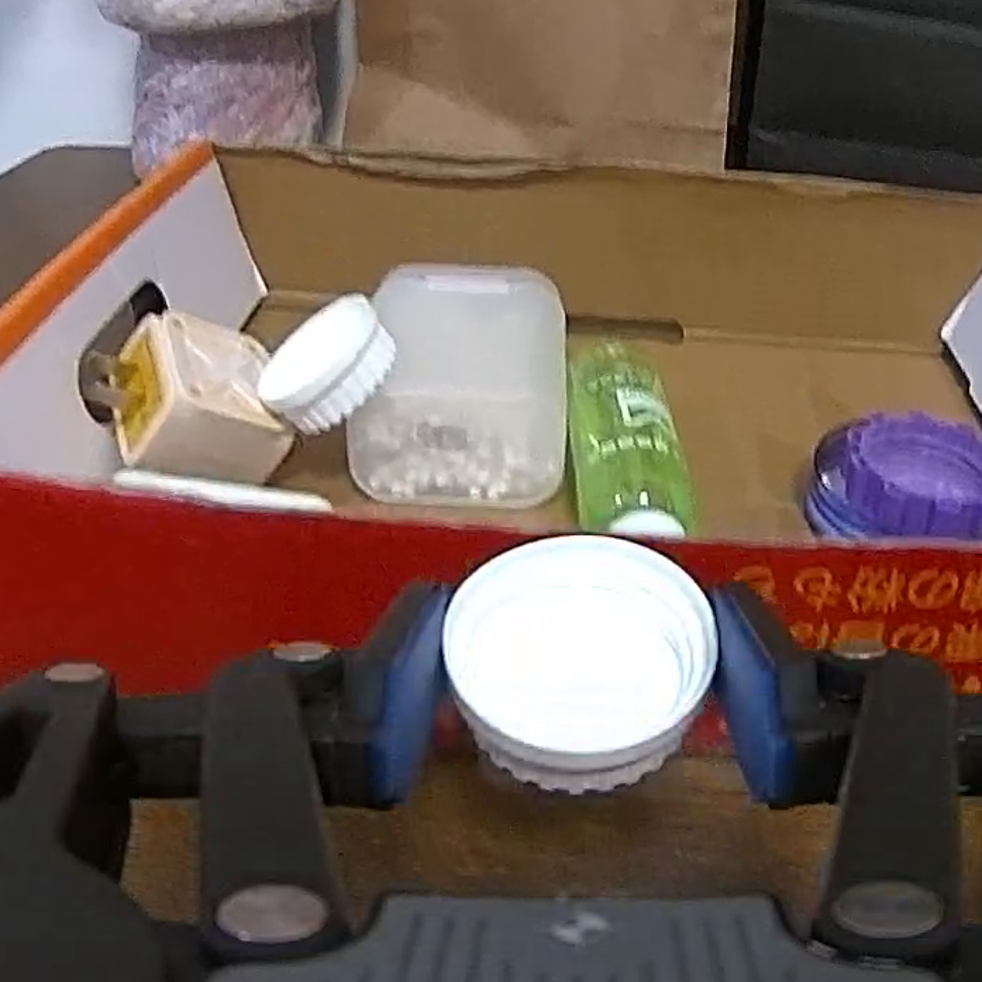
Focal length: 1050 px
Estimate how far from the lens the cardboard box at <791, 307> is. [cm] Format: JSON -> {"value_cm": 42.1}
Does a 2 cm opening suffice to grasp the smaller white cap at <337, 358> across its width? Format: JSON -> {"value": false}
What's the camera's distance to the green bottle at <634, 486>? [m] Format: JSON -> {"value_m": 0.280}
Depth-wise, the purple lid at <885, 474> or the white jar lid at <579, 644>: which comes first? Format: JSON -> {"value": "white jar lid"}
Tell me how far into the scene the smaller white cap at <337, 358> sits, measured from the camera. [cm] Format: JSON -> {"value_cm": 28.3}
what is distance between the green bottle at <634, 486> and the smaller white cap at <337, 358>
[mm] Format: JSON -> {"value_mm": 88}
